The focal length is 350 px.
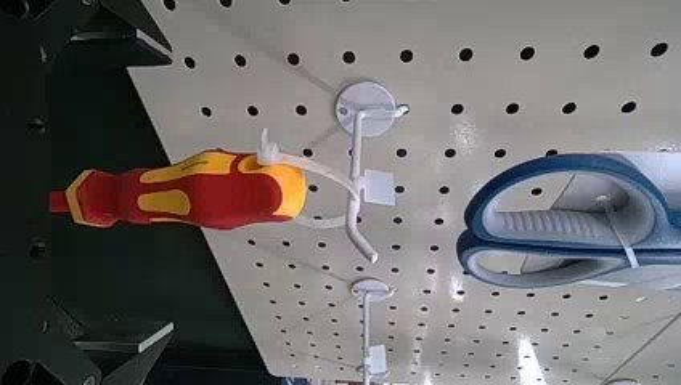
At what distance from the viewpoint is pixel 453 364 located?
1.291 ft

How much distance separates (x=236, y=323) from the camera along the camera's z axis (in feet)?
1.353

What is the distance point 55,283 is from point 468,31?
1.587 feet

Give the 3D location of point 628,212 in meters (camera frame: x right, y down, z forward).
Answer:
(0.096, 0.005, 0.116)

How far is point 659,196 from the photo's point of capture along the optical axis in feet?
0.352

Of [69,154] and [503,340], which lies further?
[503,340]

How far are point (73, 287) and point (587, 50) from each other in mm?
516

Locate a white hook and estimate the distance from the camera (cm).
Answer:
(357, 145), 16.7 cm

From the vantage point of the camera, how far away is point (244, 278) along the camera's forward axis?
316mm

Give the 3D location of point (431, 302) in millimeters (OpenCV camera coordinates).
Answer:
(80, 96, 313)

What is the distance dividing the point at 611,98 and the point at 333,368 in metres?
0.391

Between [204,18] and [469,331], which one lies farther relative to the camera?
[469,331]

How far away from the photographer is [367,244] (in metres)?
0.123

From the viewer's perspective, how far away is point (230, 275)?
12.43 inches

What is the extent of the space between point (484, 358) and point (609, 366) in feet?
0.421

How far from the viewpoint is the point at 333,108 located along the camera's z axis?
196mm

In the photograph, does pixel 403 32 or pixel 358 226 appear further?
pixel 358 226

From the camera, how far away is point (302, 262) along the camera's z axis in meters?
0.292
